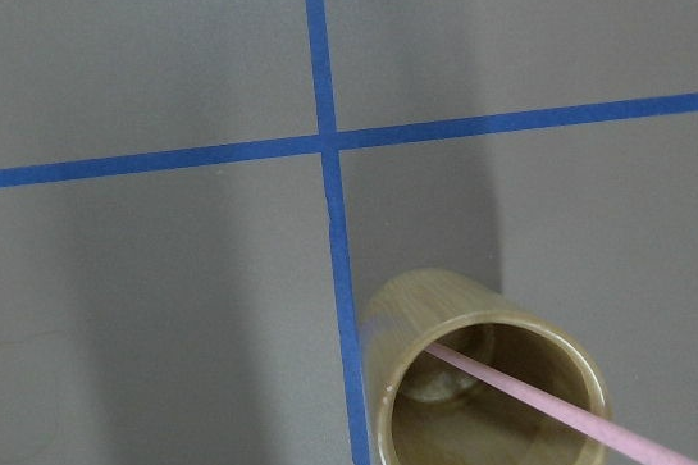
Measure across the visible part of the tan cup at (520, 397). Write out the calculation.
Actual size ≈ 8.1 cm
Edge pixels: (371, 410), (604, 391)
Apparent size = sqrt((604 - 371)^2 + (410 - 391)^2) = 234 px
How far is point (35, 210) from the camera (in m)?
0.329
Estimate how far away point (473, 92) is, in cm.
32.2
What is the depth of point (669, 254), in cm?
32.7
